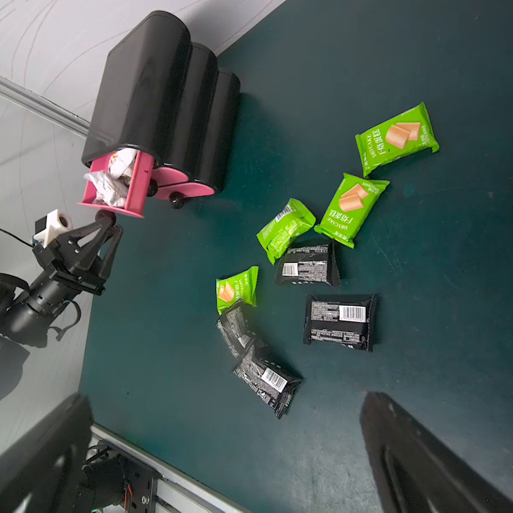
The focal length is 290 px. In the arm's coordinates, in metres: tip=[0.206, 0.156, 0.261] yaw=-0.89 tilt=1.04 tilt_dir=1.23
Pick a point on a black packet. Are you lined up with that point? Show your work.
Black packet: pixel (338, 316)
Going straight down, the gripper lands at: (405, 385)
Error right in the image: about -0.047 m
Error up in the image: about 0.064 m
Image right, in the arm's axes = (cos(yaw), sin(yaw)) = (cos(-0.89), sin(-0.89)) = (0.629, -0.777)
Image up, in the arm's axes = (-sin(yaw), cos(yaw)) = (0.777, 0.629)
Move = error right * image right + error up * image up = -0.047 * (0.629, -0.777) + 0.064 * (0.777, 0.629) = (0.020, 0.077) m
New position = tip + move = (0.206, 0.156) + (0.020, 0.077) = (0.226, 0.233) m
Length of the move = sqrt(0.020^2 + 0.077^2) = 0.080 m
Lined up (within 0.02 m)? 0.080 >= 0.02, so no
